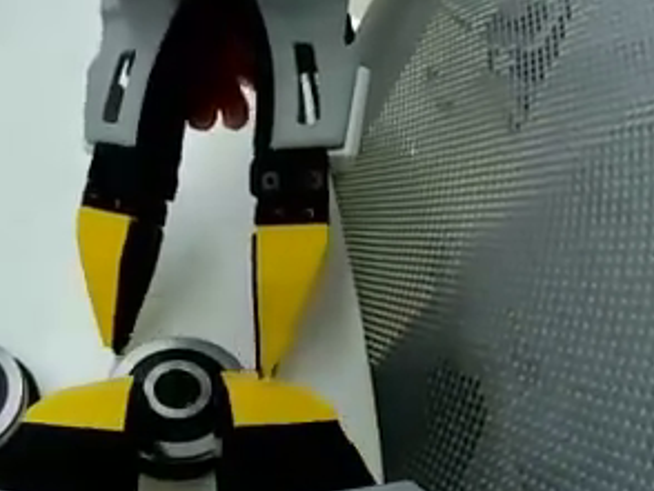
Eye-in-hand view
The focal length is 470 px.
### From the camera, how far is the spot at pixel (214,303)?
17.5 cm

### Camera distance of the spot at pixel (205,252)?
19.3 cm

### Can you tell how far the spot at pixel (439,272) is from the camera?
20.4 cm

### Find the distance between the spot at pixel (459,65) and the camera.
21.6 cm

